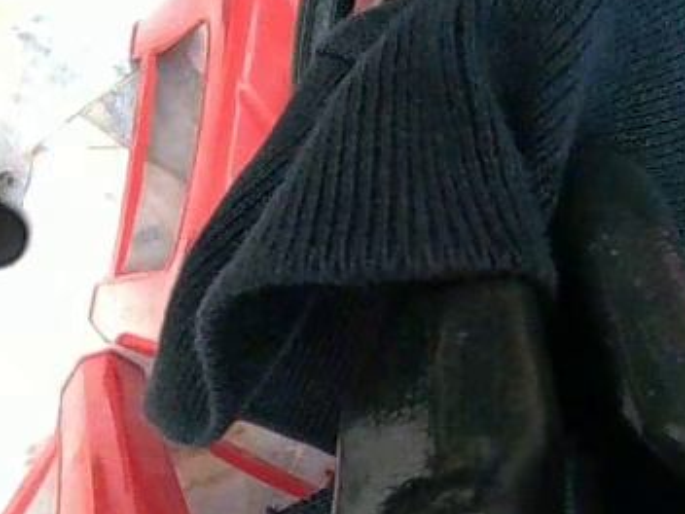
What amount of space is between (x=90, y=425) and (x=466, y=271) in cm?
48.4

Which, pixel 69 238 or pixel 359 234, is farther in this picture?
pixel 69 238

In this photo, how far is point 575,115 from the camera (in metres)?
0.08

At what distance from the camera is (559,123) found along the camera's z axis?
0.247ft

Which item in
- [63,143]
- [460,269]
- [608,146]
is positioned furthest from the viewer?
[63,143]

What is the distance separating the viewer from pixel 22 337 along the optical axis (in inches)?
26.80

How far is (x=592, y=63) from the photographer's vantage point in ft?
0.26

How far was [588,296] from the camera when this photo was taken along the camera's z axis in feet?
0.21

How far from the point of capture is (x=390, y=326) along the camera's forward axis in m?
0.06

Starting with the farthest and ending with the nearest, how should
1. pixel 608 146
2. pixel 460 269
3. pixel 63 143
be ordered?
pixel 63 143
pixel 608 146
pixel 460 269

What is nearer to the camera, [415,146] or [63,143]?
[415,146]

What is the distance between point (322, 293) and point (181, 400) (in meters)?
0.03

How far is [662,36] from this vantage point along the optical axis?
0.08m

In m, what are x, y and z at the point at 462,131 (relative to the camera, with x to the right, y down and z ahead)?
(0.010, -0.011, 0.067)

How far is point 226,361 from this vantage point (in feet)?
0.24

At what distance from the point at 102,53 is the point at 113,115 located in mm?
54

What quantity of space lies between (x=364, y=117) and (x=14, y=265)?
2.209 ft

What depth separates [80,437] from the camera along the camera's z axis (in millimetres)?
499

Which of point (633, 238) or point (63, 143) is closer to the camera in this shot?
point (633, 238)

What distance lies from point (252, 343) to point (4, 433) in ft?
2.23

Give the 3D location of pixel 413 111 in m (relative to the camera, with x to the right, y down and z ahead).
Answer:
(0.006, -0.013, 0.070)

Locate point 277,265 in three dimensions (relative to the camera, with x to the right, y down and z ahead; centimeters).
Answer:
(-0.5, 0.1, 6.8)

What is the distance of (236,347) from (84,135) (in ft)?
2.18
